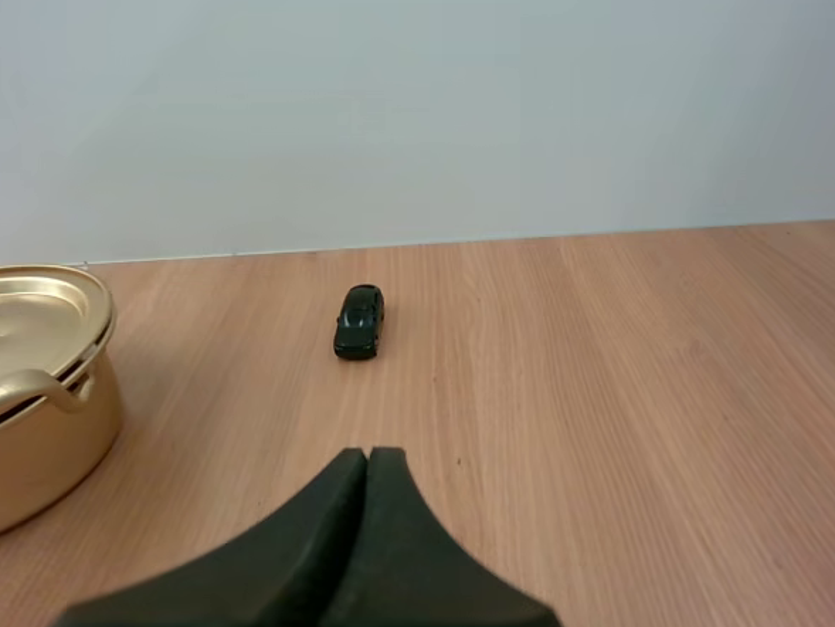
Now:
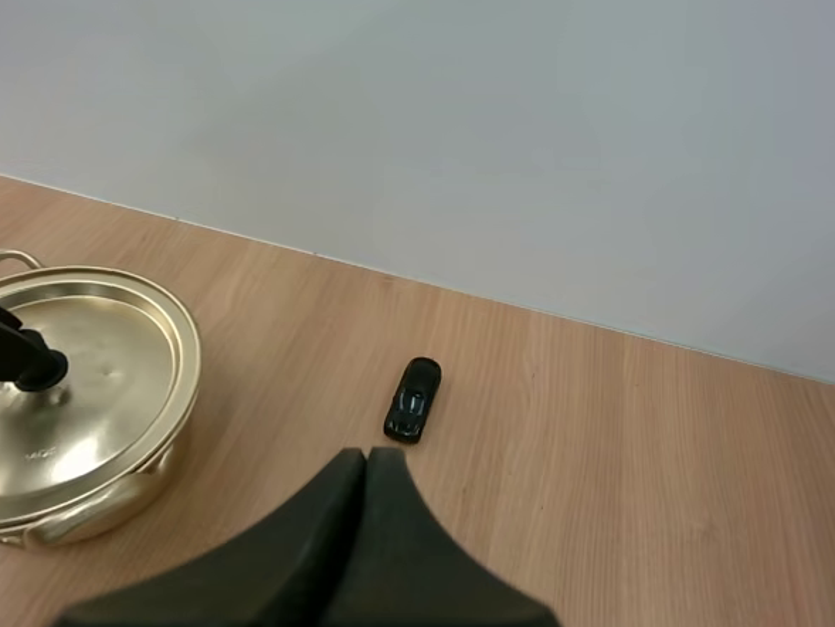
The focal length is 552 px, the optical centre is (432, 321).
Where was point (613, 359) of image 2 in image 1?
[550, 255]
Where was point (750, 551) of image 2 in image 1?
[741, 350]
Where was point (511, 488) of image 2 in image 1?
[483, 366]
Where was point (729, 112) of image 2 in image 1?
out of view
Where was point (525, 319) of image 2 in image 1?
[455, 249]
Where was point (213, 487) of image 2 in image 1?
[157, 447]
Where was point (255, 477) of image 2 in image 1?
[204, 427]
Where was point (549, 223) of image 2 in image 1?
[443, 137]
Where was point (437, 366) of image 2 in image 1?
[375, 288]
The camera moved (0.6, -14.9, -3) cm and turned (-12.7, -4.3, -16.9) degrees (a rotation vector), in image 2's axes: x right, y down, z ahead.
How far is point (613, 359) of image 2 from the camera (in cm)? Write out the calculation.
In image 1: (550, 255)
Lens distortion: small
Without the rotation = (550, 255) rotated by (12.7, 4.3, 16.9) degrees = (634, 172)
Disparity in y = 172 − 359 = -187 px
Pixels from centre = 172 − 321 = -149 px
Depth = (focal length × move down − pixels from centre × move ahead) ÷ disparity = (552 × (-14.9) − (-149) × (-3)) ÷ (-187) = (-8224.8 − 447) ÷ (-187) = -8671.8 ÷ (-187) = 46.4 cm
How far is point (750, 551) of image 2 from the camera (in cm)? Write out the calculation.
In image 1: (741, 350)
Lens distortion: small
Without the rotation = (741, 350) rotated by (12.7, 4.3, 16.9) degrees = (791, 326)
Disparity in y = 326 − 551 = -225 px
Pixels from centre = 326 − 321 = 5 px
Depth = (focal length × move down − pixels from centre × move ahead) ÷ disparity = (552 × (-14.9) − 5 × (-3)) ÷ (-225) = (-8224.8 − (-15)) ÷ (-225) = -8209.8 ÷ (-225) = 36.5 cm
